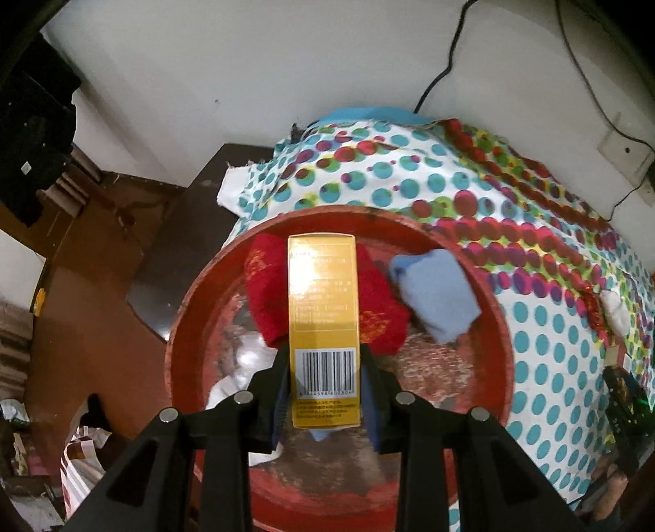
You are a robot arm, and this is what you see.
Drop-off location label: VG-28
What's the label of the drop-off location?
The drop-off location is labeled VG-28.
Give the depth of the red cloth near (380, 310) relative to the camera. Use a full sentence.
Relative to the camera, the red cloth near (380, 310) sits at a depth of 19.2 centimeters.
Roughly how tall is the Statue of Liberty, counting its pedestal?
It's about 93 meters tall from the ground to the torch tip.
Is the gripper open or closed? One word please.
Open
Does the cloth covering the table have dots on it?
Yes, colorful dots.
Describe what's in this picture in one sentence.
A black gripper is at a yellow box with a barcode above a round red tray holding crumpled cloths, set on a polka-dot tablecloth.
